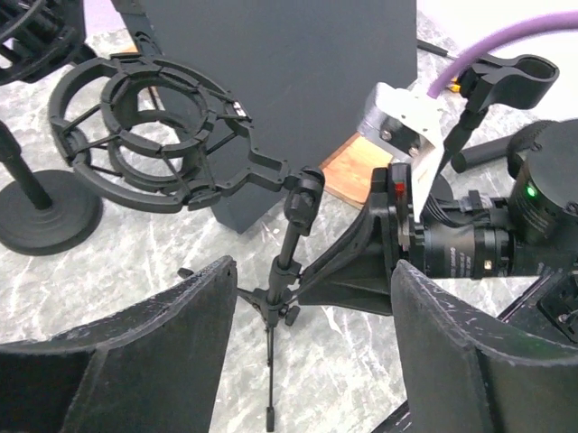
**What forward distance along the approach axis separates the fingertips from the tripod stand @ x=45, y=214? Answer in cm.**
19.3

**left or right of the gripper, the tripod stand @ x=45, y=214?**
left

